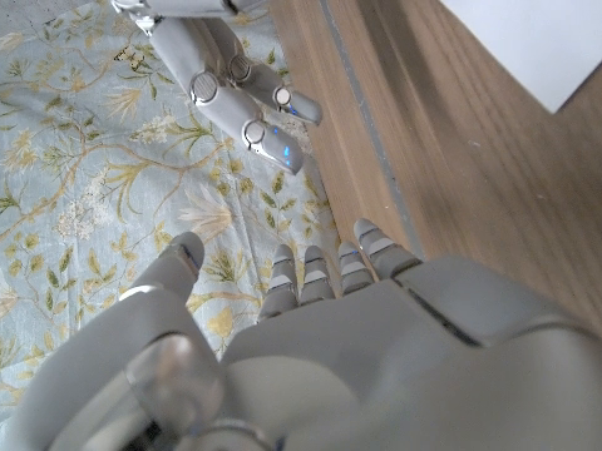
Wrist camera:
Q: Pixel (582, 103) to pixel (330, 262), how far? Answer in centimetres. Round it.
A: 40
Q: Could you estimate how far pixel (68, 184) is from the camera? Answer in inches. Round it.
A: 21
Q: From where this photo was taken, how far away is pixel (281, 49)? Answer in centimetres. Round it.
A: 65
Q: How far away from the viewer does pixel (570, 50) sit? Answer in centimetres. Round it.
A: 11
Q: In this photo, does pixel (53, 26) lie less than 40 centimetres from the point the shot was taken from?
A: No.
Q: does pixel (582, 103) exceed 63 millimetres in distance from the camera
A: Yes.
